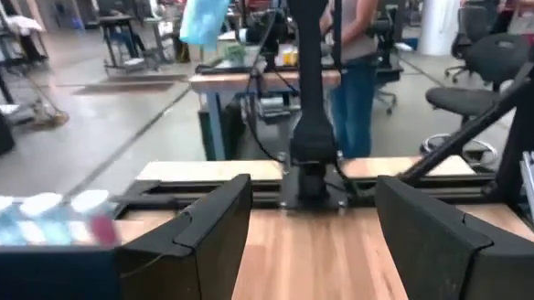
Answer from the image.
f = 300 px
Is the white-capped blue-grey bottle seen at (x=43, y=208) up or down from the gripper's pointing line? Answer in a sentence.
Move down.
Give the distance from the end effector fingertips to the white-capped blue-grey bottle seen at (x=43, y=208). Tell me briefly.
11.4 inches away.
